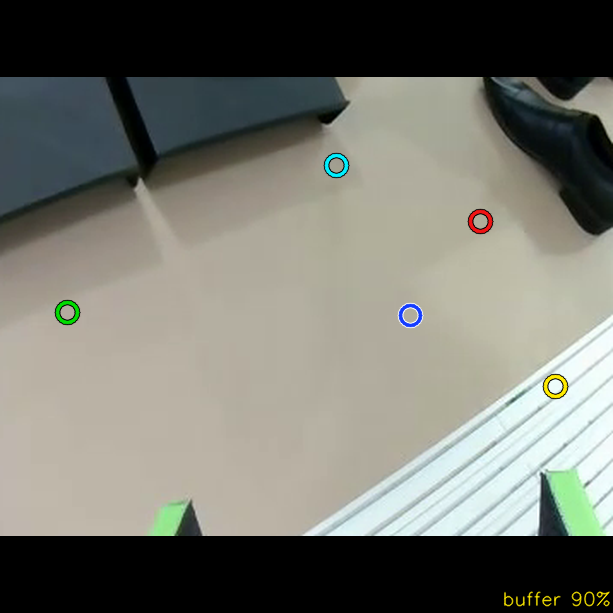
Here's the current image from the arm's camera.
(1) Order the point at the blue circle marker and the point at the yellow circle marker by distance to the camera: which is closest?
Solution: the point at the blue circle marker
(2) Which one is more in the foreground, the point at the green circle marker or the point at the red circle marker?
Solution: the point at the green circle marker
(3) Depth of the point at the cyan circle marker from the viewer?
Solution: 666 millimeters
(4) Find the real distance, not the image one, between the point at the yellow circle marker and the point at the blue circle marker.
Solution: 303 millimeters
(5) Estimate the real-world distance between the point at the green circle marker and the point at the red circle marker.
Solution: 452 millimeters
